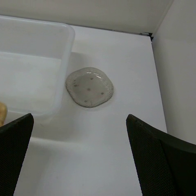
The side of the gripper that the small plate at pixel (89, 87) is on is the right.
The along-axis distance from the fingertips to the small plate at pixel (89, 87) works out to 0.280 m.
